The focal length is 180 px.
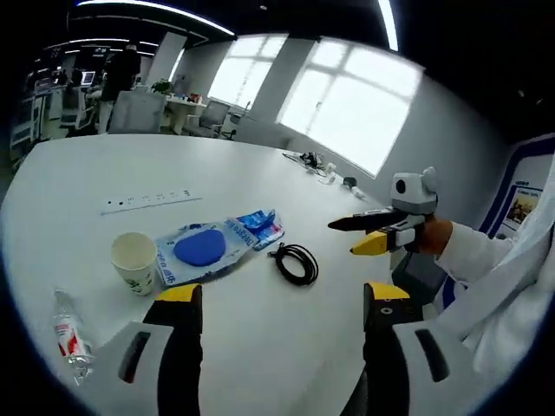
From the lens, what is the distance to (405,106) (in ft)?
5.42

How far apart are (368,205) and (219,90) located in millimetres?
3988

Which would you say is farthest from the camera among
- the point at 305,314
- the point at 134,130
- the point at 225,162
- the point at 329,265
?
the point at 134,130

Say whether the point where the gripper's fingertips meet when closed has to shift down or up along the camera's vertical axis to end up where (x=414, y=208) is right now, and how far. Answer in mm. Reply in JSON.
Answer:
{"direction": "up", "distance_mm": 47}

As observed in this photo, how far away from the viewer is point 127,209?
30.4 centimetres

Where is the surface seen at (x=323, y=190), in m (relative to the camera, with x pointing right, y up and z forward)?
(0.246, 0.099, 1.086)

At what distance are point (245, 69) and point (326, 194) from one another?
137.45 inches

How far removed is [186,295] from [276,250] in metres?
0.36

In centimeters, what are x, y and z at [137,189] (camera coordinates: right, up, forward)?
(-38.4, 4.5, 36.9)

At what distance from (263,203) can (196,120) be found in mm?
2809

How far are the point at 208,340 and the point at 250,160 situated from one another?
0.88 metres

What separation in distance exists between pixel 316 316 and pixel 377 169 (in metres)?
2.16

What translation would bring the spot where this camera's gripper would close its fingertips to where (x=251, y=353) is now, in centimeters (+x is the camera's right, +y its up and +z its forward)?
(-4.4, -16.5, 7.7)

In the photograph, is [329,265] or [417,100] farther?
[417,100]

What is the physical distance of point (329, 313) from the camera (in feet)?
1.07

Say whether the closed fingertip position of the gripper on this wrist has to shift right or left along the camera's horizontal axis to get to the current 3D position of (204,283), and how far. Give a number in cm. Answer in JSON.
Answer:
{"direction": "left", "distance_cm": 13.2}

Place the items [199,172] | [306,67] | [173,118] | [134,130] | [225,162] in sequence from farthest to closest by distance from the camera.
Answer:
[173,118]
[306,67]
[134,130]
[225,162]
[199,172]

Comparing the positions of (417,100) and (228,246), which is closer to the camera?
(228,246)

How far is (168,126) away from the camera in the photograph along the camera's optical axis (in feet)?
11.52

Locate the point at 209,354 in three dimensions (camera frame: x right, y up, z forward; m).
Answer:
(-0.101, -0.202, 0.174)

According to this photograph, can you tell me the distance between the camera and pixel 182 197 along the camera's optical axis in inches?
17.39

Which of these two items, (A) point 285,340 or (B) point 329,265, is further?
(B) point 329,265

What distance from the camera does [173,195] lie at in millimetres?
427

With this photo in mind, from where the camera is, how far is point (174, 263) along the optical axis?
267mm

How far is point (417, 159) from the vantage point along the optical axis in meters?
1.69

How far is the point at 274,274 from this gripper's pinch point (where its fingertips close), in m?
0.26

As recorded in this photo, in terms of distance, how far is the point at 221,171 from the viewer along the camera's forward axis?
2.247 feet
